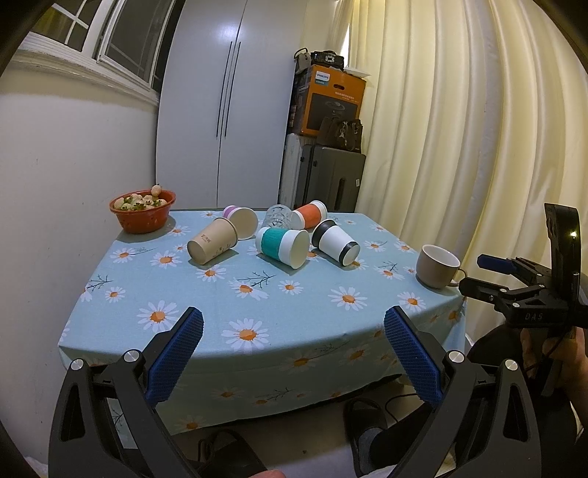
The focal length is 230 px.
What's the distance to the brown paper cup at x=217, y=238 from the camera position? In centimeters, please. about 41 cm
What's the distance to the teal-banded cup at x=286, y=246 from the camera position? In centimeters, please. about 41 cm
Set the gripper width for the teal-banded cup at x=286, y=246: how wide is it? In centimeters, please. about 6 cm
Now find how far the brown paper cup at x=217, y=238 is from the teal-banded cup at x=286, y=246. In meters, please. about 0.13 m
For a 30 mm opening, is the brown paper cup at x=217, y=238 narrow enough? no
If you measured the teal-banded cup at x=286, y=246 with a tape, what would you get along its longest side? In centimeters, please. about 10 cm
